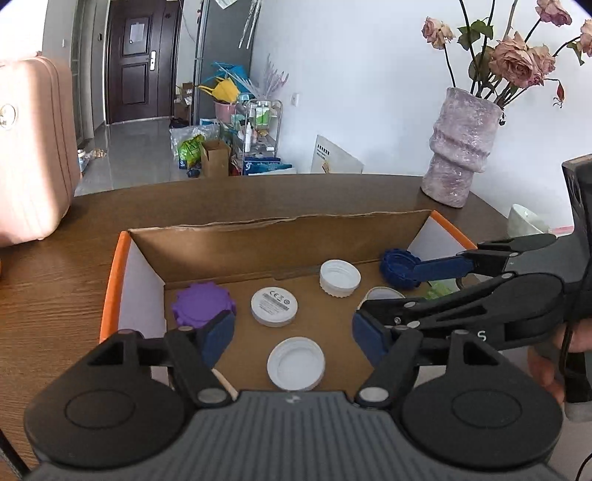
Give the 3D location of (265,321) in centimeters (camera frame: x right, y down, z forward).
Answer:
(-2.3, 5.9, 21.7)

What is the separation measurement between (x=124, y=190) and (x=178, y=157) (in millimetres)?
2022

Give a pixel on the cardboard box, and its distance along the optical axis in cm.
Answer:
(111, 281), 14.3 cm

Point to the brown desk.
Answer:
(56, 289)

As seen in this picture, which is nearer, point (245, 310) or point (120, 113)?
point (245, 310)

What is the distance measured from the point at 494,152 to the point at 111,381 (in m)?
0.785

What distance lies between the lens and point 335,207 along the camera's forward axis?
0.404 m

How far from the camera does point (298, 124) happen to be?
5.041ft

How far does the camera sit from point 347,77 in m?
1.057

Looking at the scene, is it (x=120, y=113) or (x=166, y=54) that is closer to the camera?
(x=166, y=54)

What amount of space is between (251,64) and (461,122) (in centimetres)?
247.4

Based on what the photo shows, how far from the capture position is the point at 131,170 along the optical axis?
2104 mm

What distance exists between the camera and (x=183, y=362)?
0.072 m

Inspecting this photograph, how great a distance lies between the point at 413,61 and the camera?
0.722 metres

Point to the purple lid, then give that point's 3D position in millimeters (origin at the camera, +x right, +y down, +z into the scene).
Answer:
(204, 305), at (-71, 45, 205)

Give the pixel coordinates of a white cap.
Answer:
(296,365)

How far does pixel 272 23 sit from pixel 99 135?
270.8 centimetres

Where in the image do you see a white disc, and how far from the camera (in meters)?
[274, 306], 0.227 meters

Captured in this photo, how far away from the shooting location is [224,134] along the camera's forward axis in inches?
83.57

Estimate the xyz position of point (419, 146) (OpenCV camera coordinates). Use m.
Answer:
(0.411, -0.333, 0.802)

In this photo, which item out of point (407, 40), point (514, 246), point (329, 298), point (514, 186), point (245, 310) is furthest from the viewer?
point (407, 40)

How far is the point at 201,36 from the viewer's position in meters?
1.885
